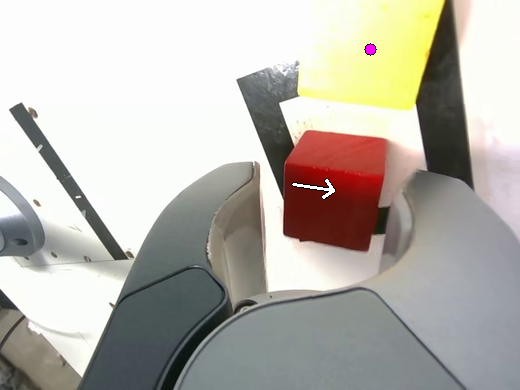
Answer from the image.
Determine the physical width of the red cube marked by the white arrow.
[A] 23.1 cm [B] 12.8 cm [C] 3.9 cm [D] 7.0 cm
[C] 3.9 cm
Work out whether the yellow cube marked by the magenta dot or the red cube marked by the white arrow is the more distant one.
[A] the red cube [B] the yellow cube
[A] the red cube
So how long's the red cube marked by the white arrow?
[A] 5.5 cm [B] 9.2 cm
[A] 5.5 cm
